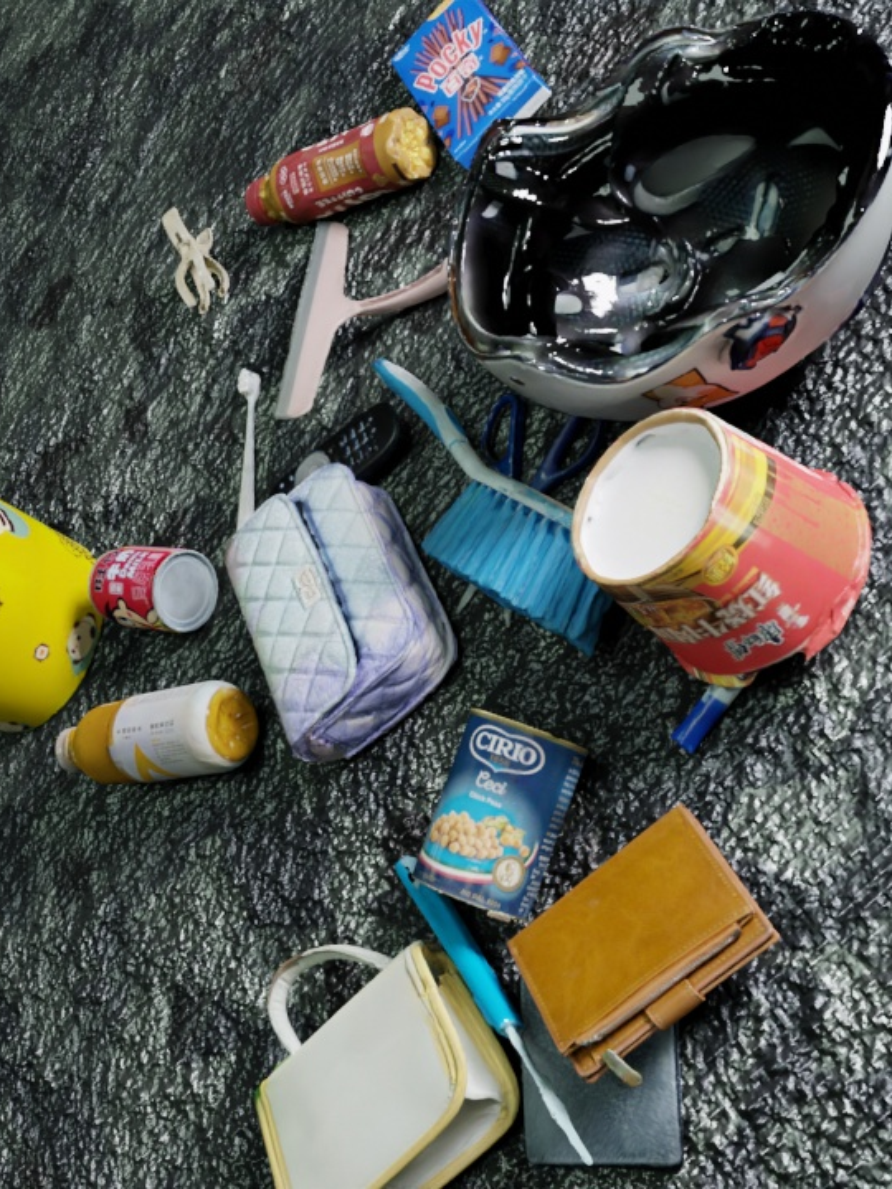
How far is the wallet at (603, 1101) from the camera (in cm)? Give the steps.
Opposite edges: (528, 992), (528, 1160)
Actual size ≈ 9.4 cm
Size in pixels = 1160 − 992 = 168 px
Focal length ≈ 1520 px
Depth = focal length × actual size / size in pixels = 1520 × 9.4 / 168 = 85.0 cm
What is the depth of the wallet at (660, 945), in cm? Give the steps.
Opposite edges: (547, 1030), (737, 875)
Actual size ≈ 13.3 cm
Size in pixels = √((737 − 547)² + (1030 − 875)²) = 245 px
Depth = focal length × actual size / size in pixels = 1520 × 13.3 / 245 = 82.5 cm
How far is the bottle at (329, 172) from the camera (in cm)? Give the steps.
Opposite edges: (246, 207), (433, 136)
Actual size ≈ 16.4 cm
Size in pixels = √((433 − 246)² + (207 − 136)²) = 200 px
Depth = focal length × actual size / size in pixels = 1520 × 16.4 / 200 = 124.6 cm
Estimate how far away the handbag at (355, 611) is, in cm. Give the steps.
Opposite edges: (302, 471), (402, 719)
Actual size ≈ 18.9 cm
Size in pixels = √((402 − 302)² + (719 − 471)²) = 267 px
Depth = focal length × actual size / size in pixels = 1520 × 18.9 / 267 = 107.6 cm
